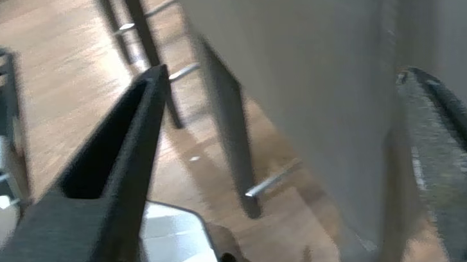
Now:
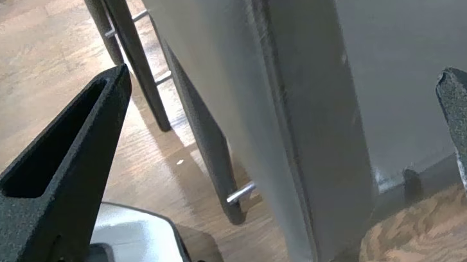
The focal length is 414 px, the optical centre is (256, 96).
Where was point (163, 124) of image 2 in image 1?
[178, 121]
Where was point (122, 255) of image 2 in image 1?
[153, 249]
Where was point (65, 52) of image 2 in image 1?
[73, 51]
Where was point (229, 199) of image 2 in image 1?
[248, 193]
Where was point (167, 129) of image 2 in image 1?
[180, 126]
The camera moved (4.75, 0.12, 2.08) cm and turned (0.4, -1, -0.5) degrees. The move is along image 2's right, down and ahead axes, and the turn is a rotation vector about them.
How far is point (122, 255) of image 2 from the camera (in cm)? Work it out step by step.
Match in image 1: (153, 249)
Lens distortion: small
Without the rotation = (153, 249) rotated by (-0.4, 1, 0.5) degrees = (159, 251)
Parallax in x = 159 - 122 = 37 px
Pixels from centre = 159 - 256 = -97 px
Depth = (focal length * move right - pixels from centre * move ahead) / parallax = (414 * 4.75 - (-97) * 2.08) / 37 = (1966.5 - (-201.76)) / 37 = 2168.26 / 37 = 58.6 cm
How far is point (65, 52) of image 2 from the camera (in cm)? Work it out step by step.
Match in image 1: (73, 51)
Lens distortion: small
Without the rotation = (73, 51) rotated by (-0.4, 1, 0.5) degrees = (82, 53)
Parallax in x = 82 - 65 = 17 px
Pixels from centre = 82 - 256 = -174 px
Depth = (focal length * move right - pixels from centre * move ahead) / parallax = (414 * 4.75 - (-174) * 2.08) / 17 = (1966.5 - (-361.92)) / 17 = 2328.42 / 17 = 137.0 cm
